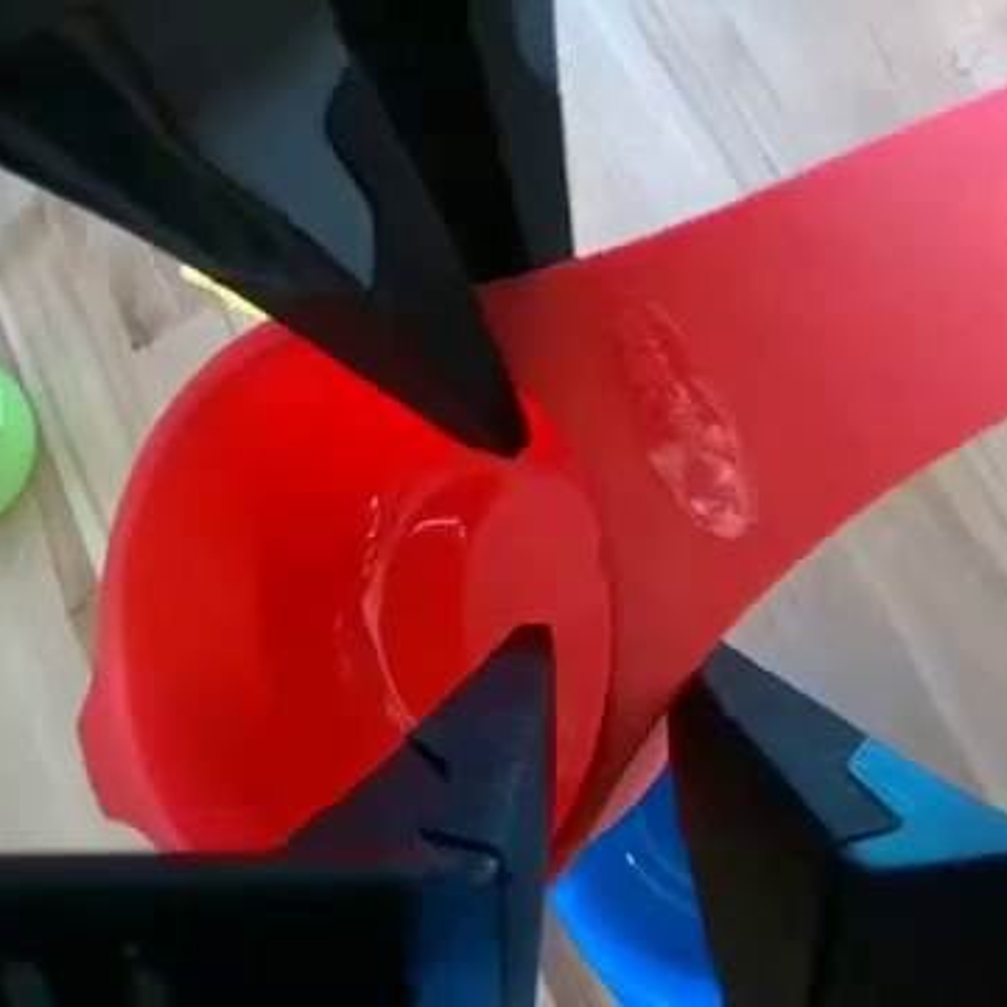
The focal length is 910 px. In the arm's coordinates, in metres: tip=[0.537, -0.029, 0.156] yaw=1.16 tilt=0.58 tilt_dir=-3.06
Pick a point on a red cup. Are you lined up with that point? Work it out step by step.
Red cup: at (339, 549)
Going straight down, the gripper lands at: (619, 662)
Error right in the picture ≈ -0.046 m
Error up in the picture ≈ 0.016 m
Picture right, in the arm's axes = (cos(yaw), sin(yaw)) = (cos(1.16), sin(1.16)) = (0.399, 0.917)
Picture up, in the arm's axes = (-sin(yaw), cos(yaw)) = (-0.917, 0.399)
Move = error right × picture right + error up × picture up = -0.046 × (0.399, 0.917) + 0.016 × (-0.917, 0.399) = (-0.033, -0.036) m
Target = tip + move = (0.537, -0.029) + (-0.033, -0.036) = (0.504, -0.065) m
Distance to move = √((-0.033)² + (-0.036)²) = 0.049 m
Lined up (within 0.02 m)? 0.049 ≥ 0.02, so no
